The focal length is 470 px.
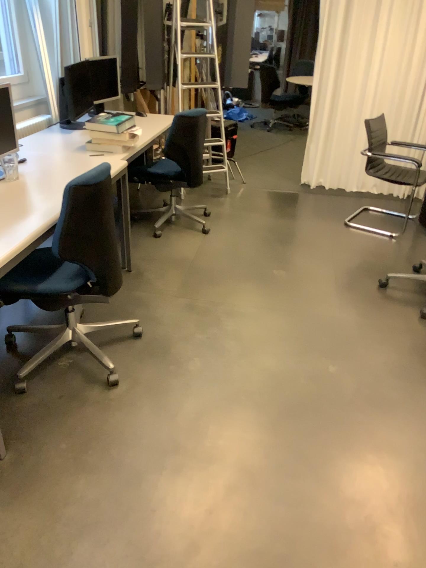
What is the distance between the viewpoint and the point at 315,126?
464 cm

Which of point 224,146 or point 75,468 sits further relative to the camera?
point 224,146

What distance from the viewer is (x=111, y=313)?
2641 millimetres

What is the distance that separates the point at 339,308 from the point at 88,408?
5.14 feet

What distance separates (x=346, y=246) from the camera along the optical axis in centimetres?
363

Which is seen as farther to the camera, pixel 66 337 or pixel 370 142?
pixel 370 142

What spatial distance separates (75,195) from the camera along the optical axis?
1793 mm

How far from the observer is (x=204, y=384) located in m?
2.17

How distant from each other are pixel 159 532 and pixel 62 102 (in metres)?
3.54

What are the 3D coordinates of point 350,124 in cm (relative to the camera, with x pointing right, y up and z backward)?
(135, 150, -457)

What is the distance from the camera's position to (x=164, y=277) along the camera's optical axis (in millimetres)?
3066

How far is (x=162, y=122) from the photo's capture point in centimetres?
359

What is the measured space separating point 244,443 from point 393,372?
35.0 inches

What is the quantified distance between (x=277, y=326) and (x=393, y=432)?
86 centimetres

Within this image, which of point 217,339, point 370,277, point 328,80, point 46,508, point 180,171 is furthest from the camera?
point 328,80

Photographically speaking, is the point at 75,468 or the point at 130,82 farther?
the point at 130,82

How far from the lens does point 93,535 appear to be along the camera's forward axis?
4.95 feet

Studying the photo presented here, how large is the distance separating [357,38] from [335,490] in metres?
4.00

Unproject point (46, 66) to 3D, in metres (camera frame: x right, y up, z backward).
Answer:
(-1.46, 1.87, -4.15)

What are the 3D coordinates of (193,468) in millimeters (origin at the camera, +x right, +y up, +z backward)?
(-71, -708, -1748)

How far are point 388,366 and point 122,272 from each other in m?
1.69

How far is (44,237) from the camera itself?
1933 mm

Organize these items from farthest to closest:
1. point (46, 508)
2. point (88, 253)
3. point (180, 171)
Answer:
1. point (180, 171)
2. point (88, 253)
3. point (46, 508)
